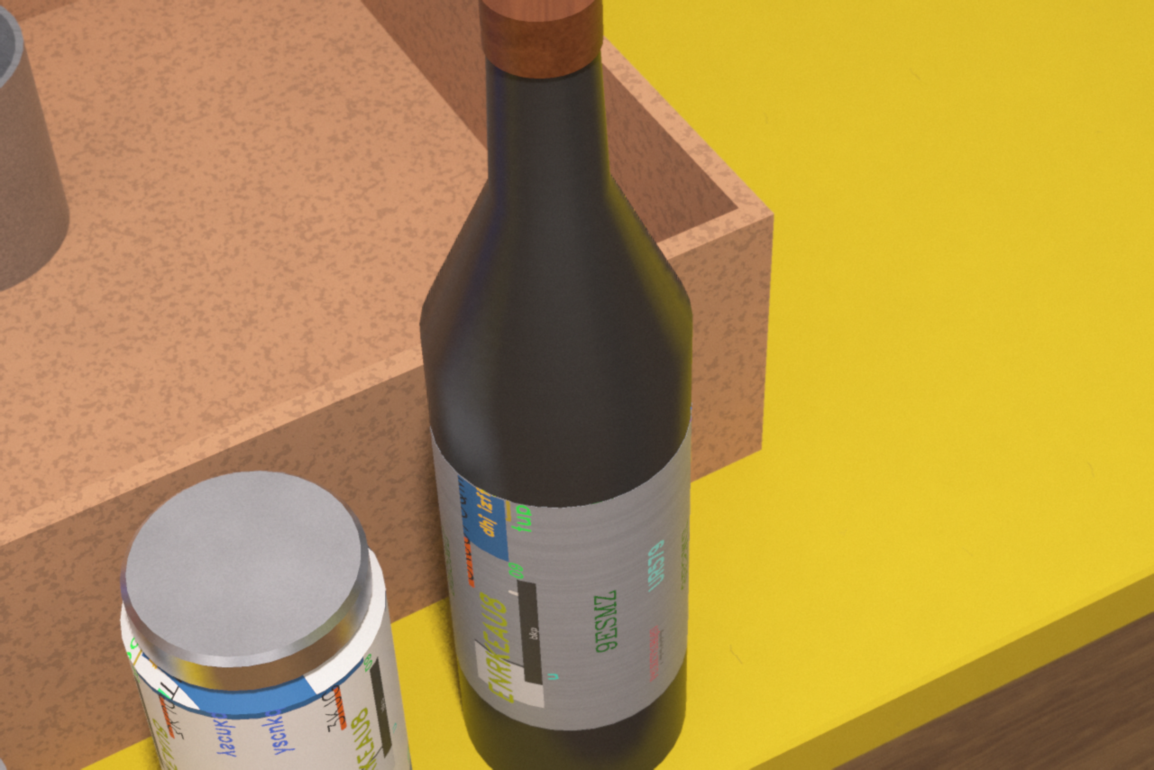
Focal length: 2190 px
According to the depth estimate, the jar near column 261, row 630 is twenty-three inches from the camera.
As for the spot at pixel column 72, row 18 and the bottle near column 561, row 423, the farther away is the spot at pixel column 72, row 18.
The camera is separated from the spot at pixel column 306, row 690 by twenty-four inches.
